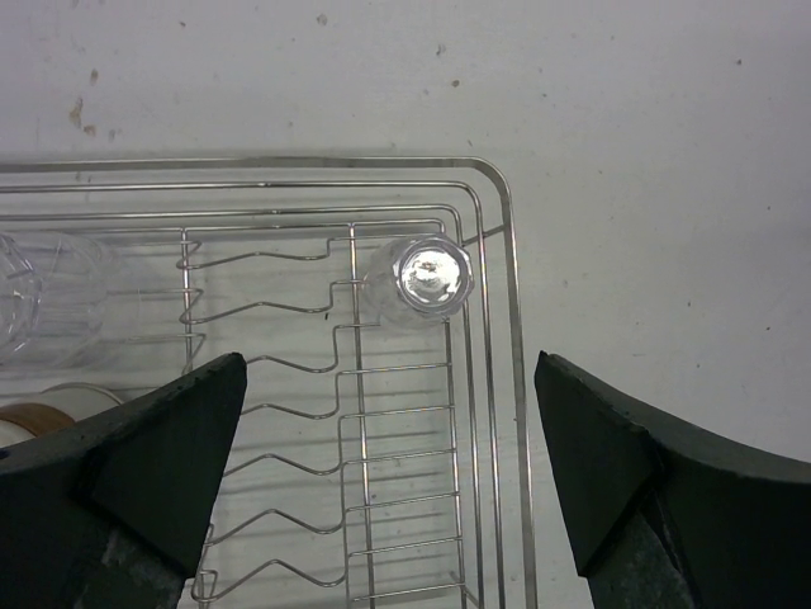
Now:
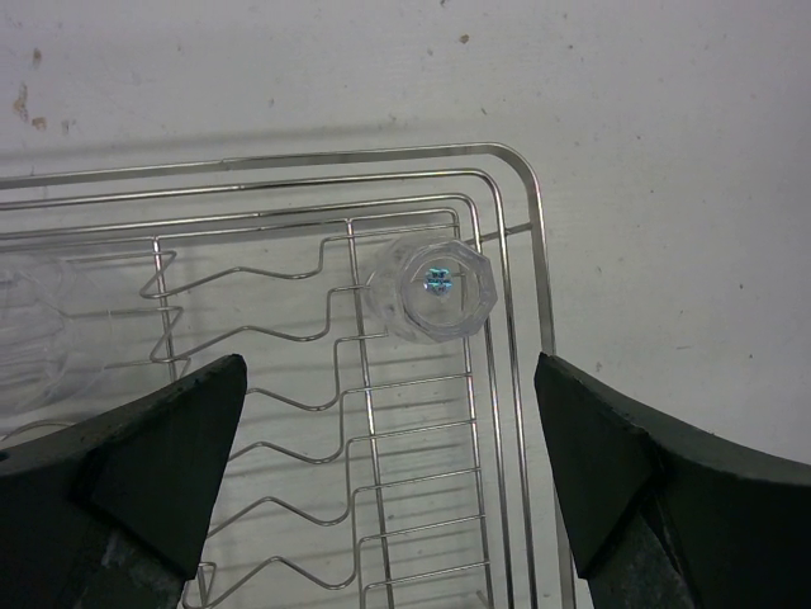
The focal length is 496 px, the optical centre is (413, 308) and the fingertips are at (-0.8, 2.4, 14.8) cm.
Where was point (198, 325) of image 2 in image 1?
[212, 311]
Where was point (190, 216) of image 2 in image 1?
[215, 209]
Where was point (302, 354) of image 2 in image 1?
[303, 341]
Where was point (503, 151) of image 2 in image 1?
[485, 166]
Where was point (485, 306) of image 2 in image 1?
[467, 291]
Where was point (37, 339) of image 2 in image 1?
[77, 304]
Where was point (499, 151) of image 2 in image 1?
[482, 166]
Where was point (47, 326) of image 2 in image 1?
[86, 295]
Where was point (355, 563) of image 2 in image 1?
[345, 554]
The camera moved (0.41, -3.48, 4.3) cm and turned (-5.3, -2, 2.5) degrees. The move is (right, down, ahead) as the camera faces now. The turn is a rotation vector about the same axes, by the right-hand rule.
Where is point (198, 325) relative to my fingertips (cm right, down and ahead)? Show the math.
In image 1: (212, 311)
Lens distortion: small
Corrected for the turn = (212, 311) rotated by (5.3, 2, -2.5) degrees = (231, 274)
Disparity in y = 274 − 325 = -51 px
Pixels from centre = 274 − 308 = -34 px
Depth = (focal length × move down − pixels from centre × move ahead) / disparity = (496 × (-3.48) − (-34) × 4.3) / (-51) = (-1726.08 − (-146.2)) / (-51) = -1579.88 / (-51) = 31.0 cm
Right of the camera ≈ -13.6 cm
Down from the camera ≈ 1.1 cm
Offset = (right, down, depth) − fingertips = (-13.6, 1.1, 31.0) − (-0.8, 2.4, 14.8) = (-12.8, -1.3, 16.2) cm
Would closing now pinch that exact spot? no
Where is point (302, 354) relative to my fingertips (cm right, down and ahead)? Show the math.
In image 1: (303, 341)
Lens distortion: small
Corrected for the turn = (303, 341) rotated by (5.3, 2, -2.5) degrees = (322, 299)
Disparity in y = 299 − 354 = -55 px
Pixels from centre = 299 − 308 = -9 px
Depth = (focal length × move down − pixels from centre × move ahead) / disparity = (496 × (-3.48) − (-9) × 4.3) / (-55) = (-1726.08 − (-38.7)) / (-55) = -1687.38 / (-55) = 30.7 cm
Right of the camera = (x − centre x) × depth / focal length = (302 − 413) × 30.7 / 496 = -6.9 cm
Down from the camera = (y − centre y) × depth / focal length = (354 − 308) × 30.7 / 496 = 2.8 cm
Offset = (right, down, depth) − fingertips = (-6.9, 2.8, 30.7) − (-0.8, 2.4, 14.8) = (-6.1, 0.4, 15.9) cm
Would closing now pinch that exact spot? no
